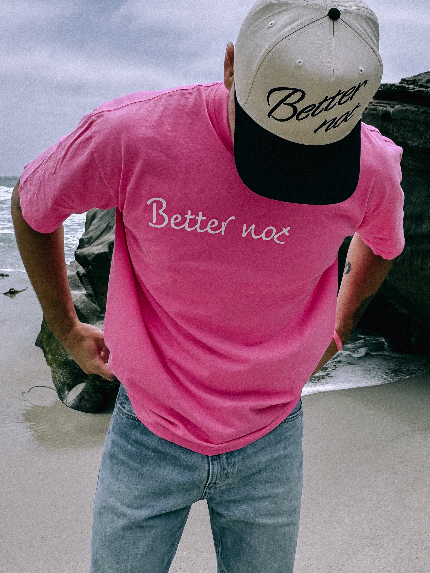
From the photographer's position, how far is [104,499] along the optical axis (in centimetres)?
144

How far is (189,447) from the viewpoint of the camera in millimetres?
1426

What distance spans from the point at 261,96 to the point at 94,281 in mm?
4784

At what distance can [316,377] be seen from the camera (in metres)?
5.10

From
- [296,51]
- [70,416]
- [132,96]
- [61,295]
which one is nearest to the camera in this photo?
[296,51]

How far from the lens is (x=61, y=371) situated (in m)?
4.83

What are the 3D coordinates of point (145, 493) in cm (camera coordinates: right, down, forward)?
(-16, 48, 140)

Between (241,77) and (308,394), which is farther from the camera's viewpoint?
(308,394)

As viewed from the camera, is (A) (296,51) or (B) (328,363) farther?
(B) (328,363)

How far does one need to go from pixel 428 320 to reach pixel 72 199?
385 centimetres

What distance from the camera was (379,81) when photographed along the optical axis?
1357 mm

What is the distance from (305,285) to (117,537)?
29.2 inches

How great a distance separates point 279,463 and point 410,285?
3310 millimetres

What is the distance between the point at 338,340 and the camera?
6.58 feet

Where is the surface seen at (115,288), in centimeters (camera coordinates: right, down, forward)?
(-24, 0, 152)

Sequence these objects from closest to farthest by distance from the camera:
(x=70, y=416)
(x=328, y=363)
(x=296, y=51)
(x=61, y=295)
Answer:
(x=296, y=51), (x=61, y=295), (x=70, y=416), (x=328, y=363)

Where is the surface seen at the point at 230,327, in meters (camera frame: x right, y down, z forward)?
(0.04, 0.10, 1.45)

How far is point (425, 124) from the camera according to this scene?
4.26 metres

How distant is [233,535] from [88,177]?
37.0 inches

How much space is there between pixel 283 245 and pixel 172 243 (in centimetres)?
26

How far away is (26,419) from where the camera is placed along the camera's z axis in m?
4.34

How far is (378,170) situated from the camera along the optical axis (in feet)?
5.03

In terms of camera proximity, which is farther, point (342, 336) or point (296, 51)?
point (342, 336)
